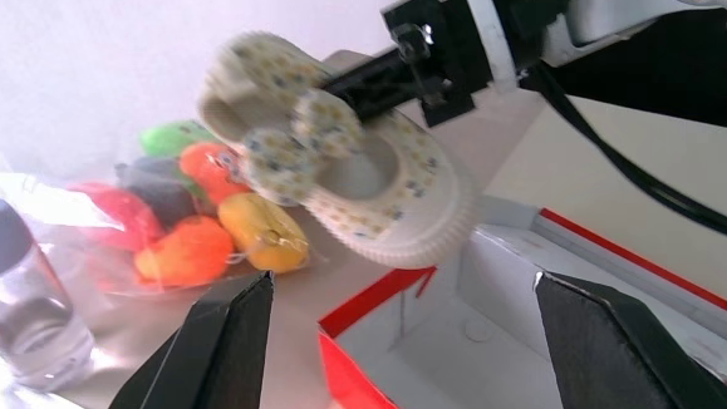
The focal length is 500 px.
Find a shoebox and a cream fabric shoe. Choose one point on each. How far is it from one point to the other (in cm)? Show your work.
Shoebox: pixel (623, 382), depth ≈ 7.1 cm
Cream fabric shoe: pixel (378, 182), depth ≈ 24.7 cm
Gap in the image plane ≈ 6.6 cm
Depth gap = 24.7 − 7.1 = 17.6 cm
Distance = √(gap in the image plane² + depth gap²) = √(6.6² + 17.6²) = 18.8 cm
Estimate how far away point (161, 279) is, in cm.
37.9
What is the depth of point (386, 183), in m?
0.25
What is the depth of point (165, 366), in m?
0.07
